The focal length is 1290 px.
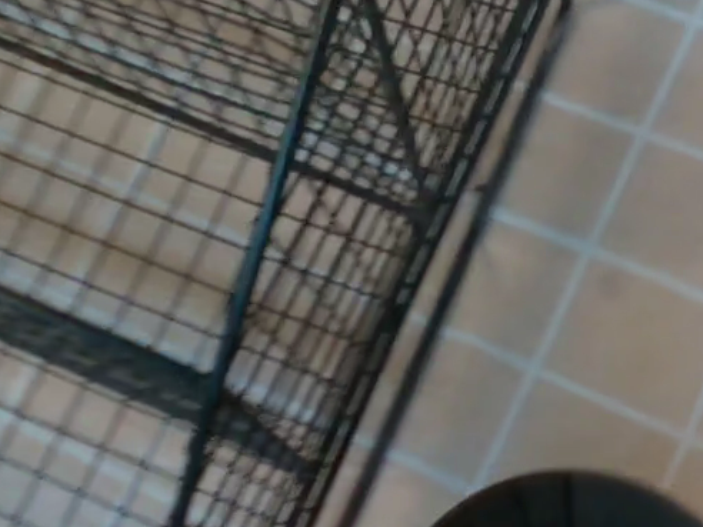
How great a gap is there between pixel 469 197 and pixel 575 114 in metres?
0.042

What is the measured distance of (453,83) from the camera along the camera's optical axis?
399 millimetres

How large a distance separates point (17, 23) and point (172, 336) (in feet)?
0.414

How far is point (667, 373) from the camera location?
1.218ft

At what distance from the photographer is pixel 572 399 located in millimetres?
374

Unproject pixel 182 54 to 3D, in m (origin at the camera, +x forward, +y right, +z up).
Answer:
(0.433, -0.056, 0.069)

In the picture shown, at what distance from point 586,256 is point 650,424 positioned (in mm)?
54

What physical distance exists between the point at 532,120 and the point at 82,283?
151 mm

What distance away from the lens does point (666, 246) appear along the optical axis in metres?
0.382

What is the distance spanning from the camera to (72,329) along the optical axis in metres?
0.411

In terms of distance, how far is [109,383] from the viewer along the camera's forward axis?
1.322 feet

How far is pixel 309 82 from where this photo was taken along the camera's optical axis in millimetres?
222

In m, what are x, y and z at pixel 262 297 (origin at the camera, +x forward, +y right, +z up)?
(0.400, -0.027, -0.011)

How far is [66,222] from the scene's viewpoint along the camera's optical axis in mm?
424

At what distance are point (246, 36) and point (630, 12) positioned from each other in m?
0.124

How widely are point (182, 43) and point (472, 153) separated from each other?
10.8 cm

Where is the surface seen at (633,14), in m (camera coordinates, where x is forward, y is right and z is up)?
(0.405, 0.088, 0.078)

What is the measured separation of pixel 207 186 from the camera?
414 millimetres
